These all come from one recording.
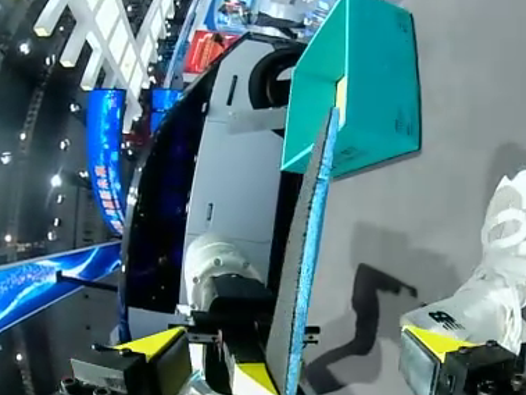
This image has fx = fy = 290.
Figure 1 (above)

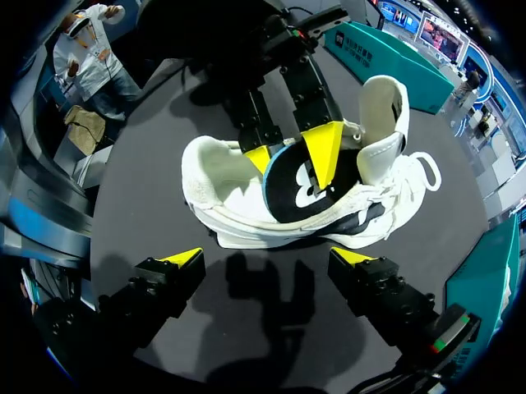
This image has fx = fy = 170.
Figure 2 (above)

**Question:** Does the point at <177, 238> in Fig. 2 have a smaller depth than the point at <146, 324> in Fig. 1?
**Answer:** yes

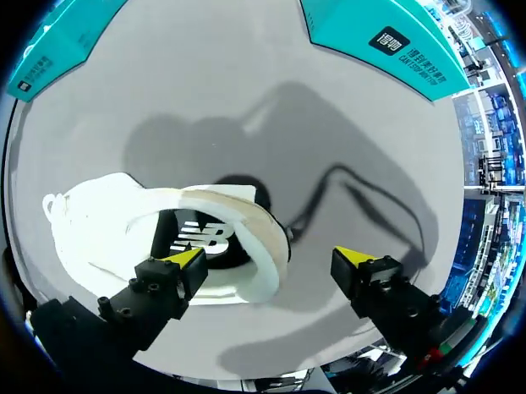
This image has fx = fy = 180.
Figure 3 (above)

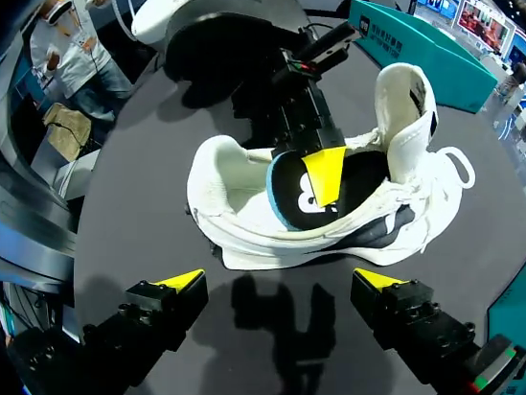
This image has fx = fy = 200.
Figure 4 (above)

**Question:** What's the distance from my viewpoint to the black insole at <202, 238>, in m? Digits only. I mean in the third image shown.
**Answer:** 0.15

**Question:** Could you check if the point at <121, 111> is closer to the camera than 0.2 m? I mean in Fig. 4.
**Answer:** no

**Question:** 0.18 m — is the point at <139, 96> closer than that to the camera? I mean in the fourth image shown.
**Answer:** no

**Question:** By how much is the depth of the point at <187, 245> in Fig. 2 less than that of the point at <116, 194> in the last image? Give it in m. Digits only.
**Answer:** 0.06

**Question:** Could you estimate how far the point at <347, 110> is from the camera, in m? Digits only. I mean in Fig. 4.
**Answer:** 0.28

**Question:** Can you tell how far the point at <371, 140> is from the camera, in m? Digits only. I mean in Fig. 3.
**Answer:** 0.22

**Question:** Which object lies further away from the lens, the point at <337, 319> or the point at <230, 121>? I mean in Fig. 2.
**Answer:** point at <230, 121>

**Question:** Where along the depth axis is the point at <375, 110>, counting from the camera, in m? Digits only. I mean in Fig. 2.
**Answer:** 0.10

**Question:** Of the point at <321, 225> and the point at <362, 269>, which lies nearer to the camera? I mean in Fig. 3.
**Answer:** point at <362, 269>

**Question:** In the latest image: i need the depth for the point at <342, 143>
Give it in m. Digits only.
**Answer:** 0.12

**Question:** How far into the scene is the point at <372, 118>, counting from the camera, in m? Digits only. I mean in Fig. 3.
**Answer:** 0.21

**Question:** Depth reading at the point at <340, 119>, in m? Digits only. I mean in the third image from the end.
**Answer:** 0.09

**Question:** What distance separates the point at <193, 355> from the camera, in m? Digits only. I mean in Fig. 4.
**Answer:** 0.15

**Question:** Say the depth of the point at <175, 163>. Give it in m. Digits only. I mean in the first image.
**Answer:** 2.69

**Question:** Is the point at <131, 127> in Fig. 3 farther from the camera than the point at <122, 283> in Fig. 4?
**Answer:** no

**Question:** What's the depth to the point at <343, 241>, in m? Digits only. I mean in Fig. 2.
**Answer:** 0.18

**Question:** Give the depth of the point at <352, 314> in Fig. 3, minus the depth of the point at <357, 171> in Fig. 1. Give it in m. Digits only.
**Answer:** -0.40

